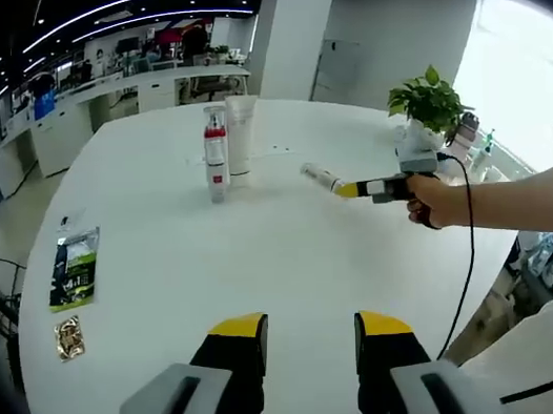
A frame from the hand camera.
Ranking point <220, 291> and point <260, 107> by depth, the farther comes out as point <260, 107>.
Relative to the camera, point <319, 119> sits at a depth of 34 inches.
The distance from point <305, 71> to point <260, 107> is 81 inches.
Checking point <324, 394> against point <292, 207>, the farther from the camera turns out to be point <292, 207>.
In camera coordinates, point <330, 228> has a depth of 15 inches.
